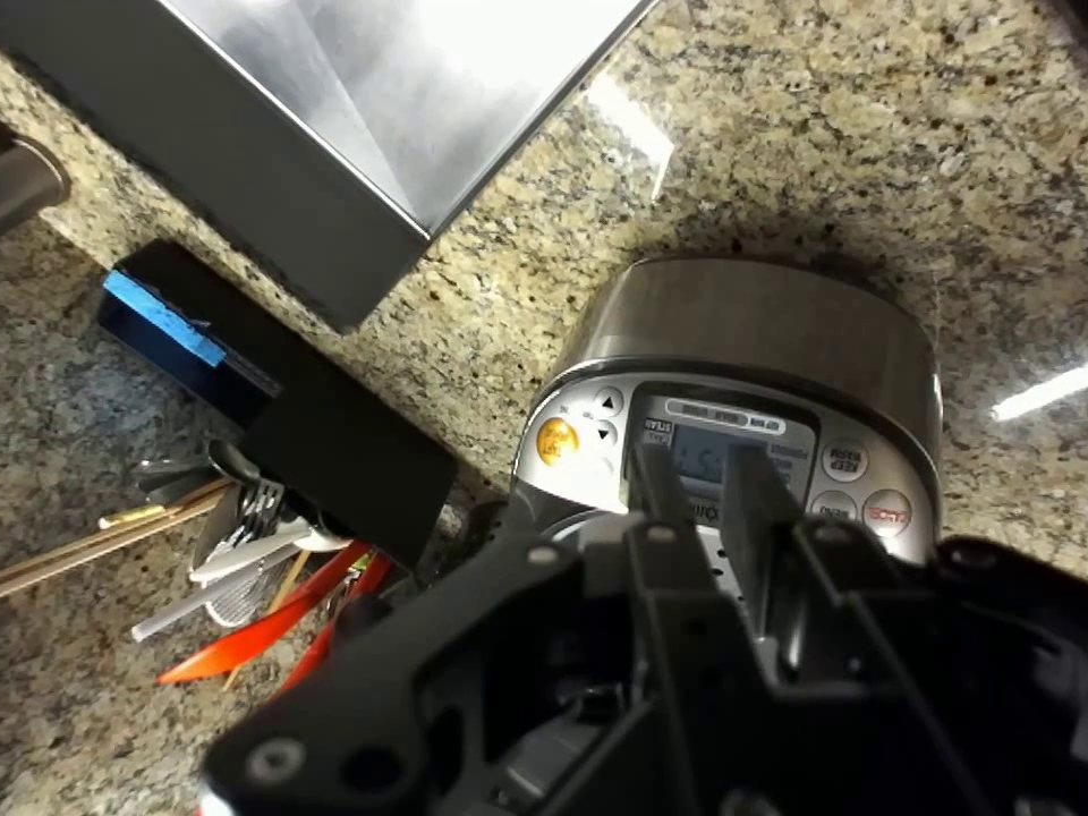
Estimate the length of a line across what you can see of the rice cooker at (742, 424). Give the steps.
Real size ~ 18.8 cm
Opposite edges: (555, 371), (938, 480)
Size in pixels = sqrt((938 - 555)**2 + (480 - 371)**2) = 398 px
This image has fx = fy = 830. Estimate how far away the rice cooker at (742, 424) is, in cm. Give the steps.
Depth = focal length * real size / size in pixels = 830 * 18.8 / 398 = 39.2 cm
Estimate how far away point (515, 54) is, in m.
0.621
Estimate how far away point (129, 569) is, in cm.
60.2
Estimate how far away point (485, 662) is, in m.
0.115
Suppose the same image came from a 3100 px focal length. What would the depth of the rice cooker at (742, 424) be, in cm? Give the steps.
Depth = focal length * real size / size in pixels = 3100 * 18.8 / 398 = 146.4 cm
